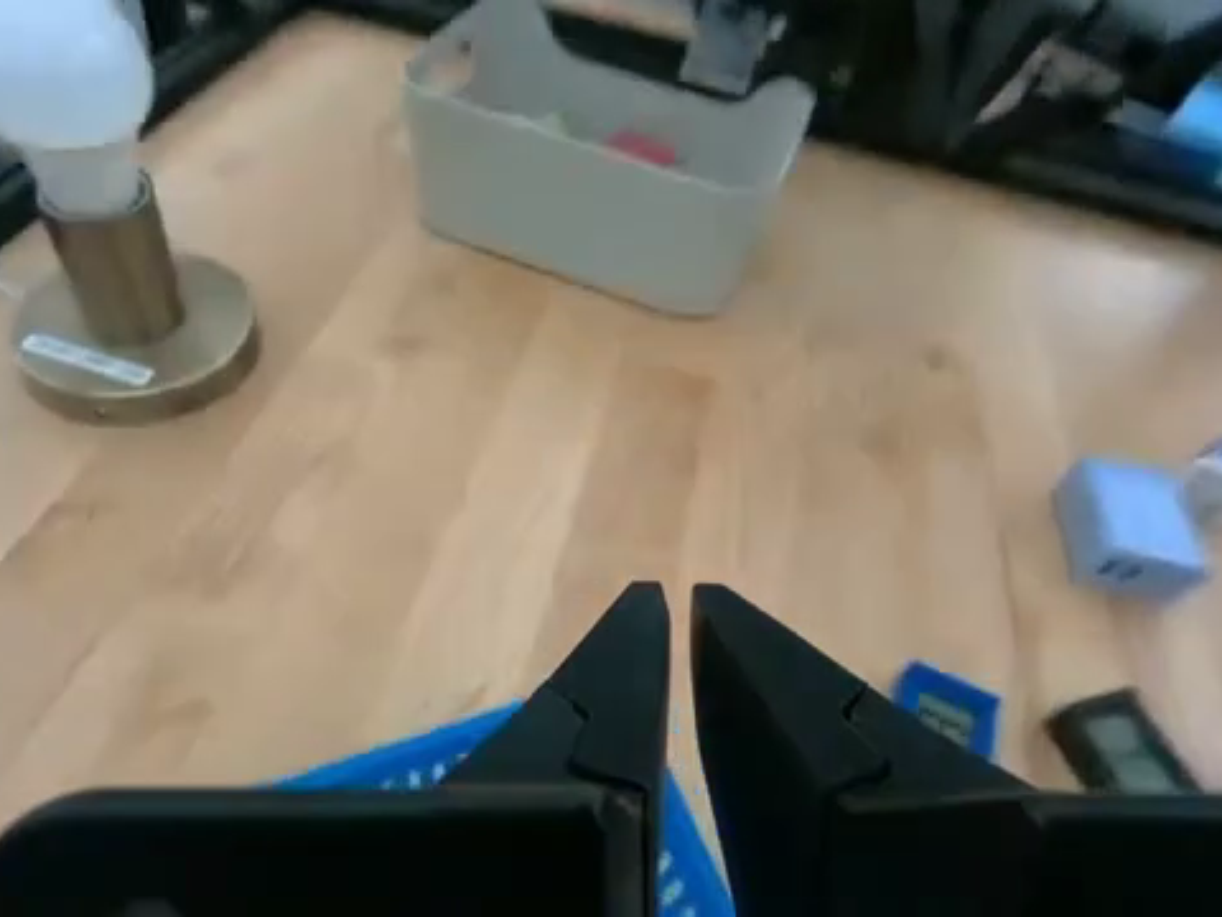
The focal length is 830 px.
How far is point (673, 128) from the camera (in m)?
0.49
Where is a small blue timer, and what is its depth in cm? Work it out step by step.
Location: (953, 704)
Endpoints: (897, 680), (997, 730)
Size in the image = sqrt((997 - 897)**2 + (730 - 680)**2) = 112 px
Physical size ~ 3.8 cm
Depth = focal length * physical size / size in the image = 830 * 3.8 / 112 = 28.2 cm
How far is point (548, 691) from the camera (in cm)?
7.4
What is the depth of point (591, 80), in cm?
48.9
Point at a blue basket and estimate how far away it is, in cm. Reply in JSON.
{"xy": [403, 765], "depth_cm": 21.3}
